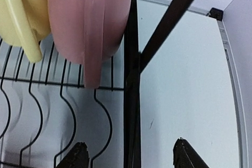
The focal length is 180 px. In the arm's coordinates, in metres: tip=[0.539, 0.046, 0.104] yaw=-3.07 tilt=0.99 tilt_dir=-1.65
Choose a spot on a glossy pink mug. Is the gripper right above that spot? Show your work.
Glossy pink mug: at (89, 7)
Going straight down, the gripper lands at: (109, 153)
Gap right in the picture ≈ -0.030 m
Gap up in the picture ≈ 0.095 m
Picture right, in the arm's axes = (cos(yaw), sin(yaw)) = (cos(-3.07), sin(-3.07)) = (-0.997, -0.072)
Picture up, in the arm's axes = (-sin(yaw), cos(yaw)) = (0.072, -0.997)
Move = gap right * picture right + gap up * picture up = -0.030 * (-0.997, -0.072) + 0.095 * (0.072, -0.997) = (0.037, -0.093) m
New position = tip + move = (0.539, 0.046) + (0.037, -0.093) = (0.576, -0.047) m
Length of the move = sqrt(0.037^2 + (-0.093)^2) = 0.100 m
Lined up (within 0.02 m)? 0.100 >= 0.02, so no
